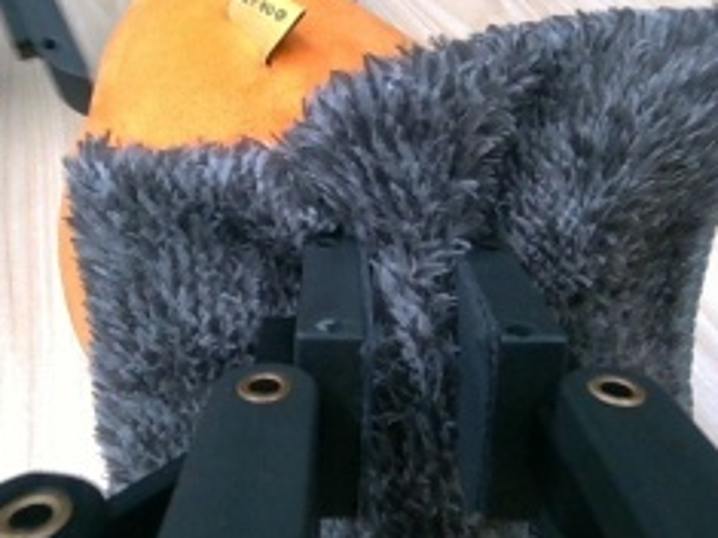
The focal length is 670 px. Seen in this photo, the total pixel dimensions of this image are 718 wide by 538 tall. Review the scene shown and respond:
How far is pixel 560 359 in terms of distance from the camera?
0.074 metres

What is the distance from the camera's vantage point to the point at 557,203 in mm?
94

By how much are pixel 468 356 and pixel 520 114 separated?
34mm

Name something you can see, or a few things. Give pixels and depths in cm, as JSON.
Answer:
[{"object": "plush", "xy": [194, 77], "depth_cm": 11.8}, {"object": "cloth", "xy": [545, 142], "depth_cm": 9.3}]

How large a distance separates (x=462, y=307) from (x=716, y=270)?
16.6 centimetres

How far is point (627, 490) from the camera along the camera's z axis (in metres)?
0.058

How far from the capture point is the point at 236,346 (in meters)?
0.094

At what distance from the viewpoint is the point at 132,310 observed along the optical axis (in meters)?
0.093

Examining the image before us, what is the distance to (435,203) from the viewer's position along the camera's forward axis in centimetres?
9.0

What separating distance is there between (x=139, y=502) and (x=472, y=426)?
0.039 metres

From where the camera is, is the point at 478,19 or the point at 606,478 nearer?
the point at 606,478

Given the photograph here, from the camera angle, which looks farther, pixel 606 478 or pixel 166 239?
pixel 166 239

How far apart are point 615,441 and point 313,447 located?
28 mm

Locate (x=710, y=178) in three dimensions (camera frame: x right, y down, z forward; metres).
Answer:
(0.051, -0.013, 0.097)

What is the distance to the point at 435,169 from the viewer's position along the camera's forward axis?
3.48 inches

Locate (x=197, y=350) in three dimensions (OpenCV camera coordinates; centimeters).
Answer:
(-2.3, 1.1, 9.4)

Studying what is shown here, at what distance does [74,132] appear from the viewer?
29.9 centimetres

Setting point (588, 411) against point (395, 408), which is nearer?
point (588, 411)
